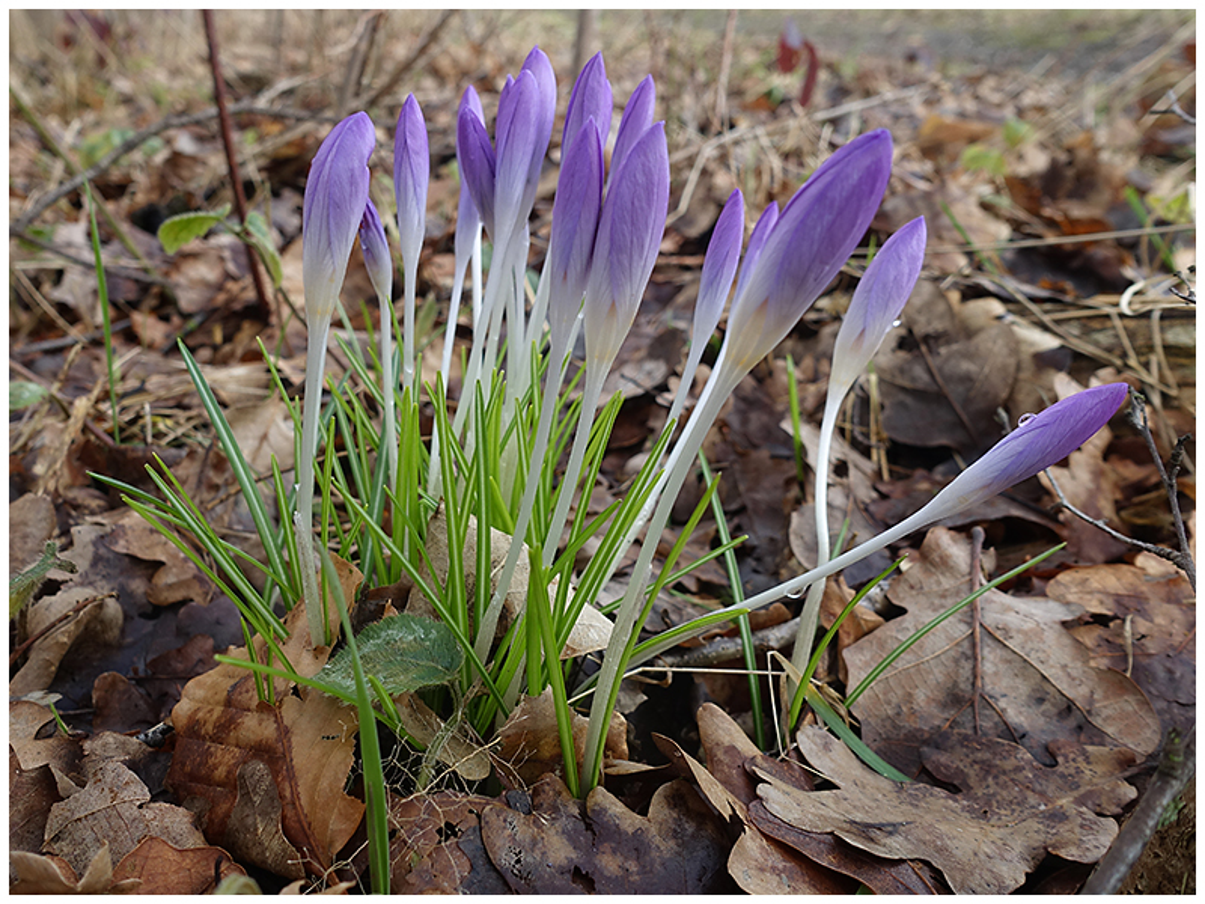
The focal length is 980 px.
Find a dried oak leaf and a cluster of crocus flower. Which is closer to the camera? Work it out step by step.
Dried oak leaf: pixel (966, 820), depth ≈ 16.6 cm
Cluster of crocus flower: pixel (609, 302), depth ≈ 14.2 cm
Compare the depths: 14.2 < 16.6
Closer to the camera: cluster of crocus flower
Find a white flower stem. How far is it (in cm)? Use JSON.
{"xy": [306, 478], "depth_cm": 15.9}
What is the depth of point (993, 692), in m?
0.19
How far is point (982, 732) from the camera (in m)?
0.19
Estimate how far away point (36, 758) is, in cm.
17.1
